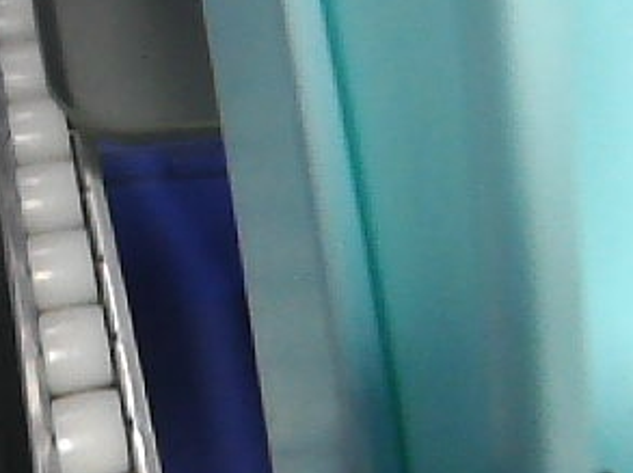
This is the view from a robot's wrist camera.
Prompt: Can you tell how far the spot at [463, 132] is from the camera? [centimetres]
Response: 7.5 centimetres

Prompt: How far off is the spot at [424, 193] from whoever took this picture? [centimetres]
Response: 8.6 centimetres

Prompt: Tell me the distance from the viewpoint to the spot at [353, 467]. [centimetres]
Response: 9.5 centimetres

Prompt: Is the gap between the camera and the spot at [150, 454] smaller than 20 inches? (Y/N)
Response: Y

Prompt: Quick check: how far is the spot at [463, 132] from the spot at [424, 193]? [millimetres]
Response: 12 millimetres

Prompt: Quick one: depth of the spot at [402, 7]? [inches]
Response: 3.4 inches

